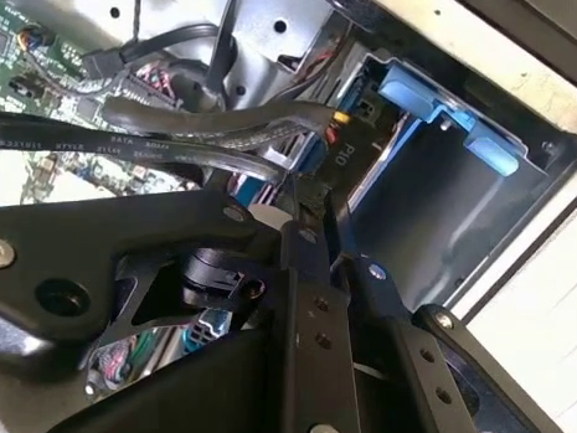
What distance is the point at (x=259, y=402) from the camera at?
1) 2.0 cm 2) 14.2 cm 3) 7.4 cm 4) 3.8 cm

3) 7.4 cm

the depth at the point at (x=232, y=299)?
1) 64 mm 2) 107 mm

2) 107 mm

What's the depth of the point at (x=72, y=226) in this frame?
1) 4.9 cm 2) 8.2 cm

2) 8.2 cm

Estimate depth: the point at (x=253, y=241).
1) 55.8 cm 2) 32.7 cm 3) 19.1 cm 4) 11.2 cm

4) 11.2 cm

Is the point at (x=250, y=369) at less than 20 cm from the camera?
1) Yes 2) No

1) Yes

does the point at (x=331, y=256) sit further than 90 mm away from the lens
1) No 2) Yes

2) Yes

